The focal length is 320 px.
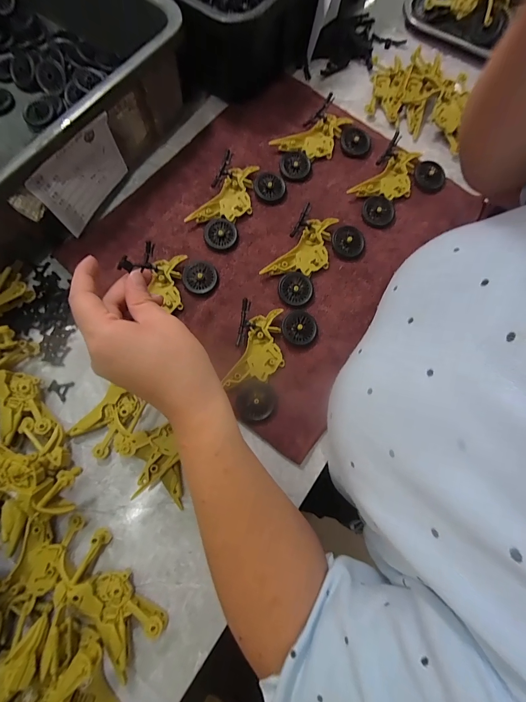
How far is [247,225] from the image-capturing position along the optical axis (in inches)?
14.62

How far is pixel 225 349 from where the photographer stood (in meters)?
0.329

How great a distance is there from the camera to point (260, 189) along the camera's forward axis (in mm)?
378

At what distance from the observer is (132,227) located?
365mm

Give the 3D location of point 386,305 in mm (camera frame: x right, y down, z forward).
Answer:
(106, -39, 272)

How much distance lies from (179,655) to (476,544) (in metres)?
0.265

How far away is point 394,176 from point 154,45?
0.953 ft

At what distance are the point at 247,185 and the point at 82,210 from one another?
0.186m

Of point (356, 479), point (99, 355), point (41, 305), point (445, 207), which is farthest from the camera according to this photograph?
point (445, 207)

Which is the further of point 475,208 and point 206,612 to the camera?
point 475,208

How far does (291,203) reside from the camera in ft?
1.251

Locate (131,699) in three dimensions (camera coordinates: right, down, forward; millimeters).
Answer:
(-107, 284, 261)

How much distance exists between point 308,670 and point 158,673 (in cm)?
14.7

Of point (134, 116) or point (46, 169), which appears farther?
point (134, 116)

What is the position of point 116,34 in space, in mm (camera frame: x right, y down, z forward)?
(-188, -406, 409)

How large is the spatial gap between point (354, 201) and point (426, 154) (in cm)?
12.7

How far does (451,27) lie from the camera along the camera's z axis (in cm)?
44.6

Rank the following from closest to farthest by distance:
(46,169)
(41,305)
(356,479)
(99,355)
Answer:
(99,355)
(356,479)
(46,169)
(41,305)

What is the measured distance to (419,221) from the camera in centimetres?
37.7

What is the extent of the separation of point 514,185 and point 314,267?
0.598ft

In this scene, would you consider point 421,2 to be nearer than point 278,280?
No

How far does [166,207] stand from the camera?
1.231 feet

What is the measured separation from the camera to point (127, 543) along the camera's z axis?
11.39 inches
